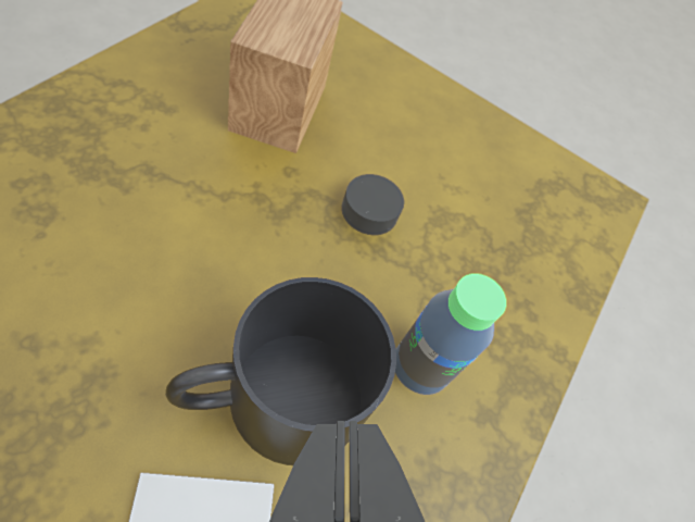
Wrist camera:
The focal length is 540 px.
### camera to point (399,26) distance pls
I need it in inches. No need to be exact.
71 in

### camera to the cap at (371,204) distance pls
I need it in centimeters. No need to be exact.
44 cm

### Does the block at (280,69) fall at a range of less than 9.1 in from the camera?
no

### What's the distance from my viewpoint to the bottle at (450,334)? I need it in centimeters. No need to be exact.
32 cm

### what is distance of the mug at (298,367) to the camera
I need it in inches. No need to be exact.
14 in

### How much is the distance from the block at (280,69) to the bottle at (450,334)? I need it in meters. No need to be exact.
0.24 m

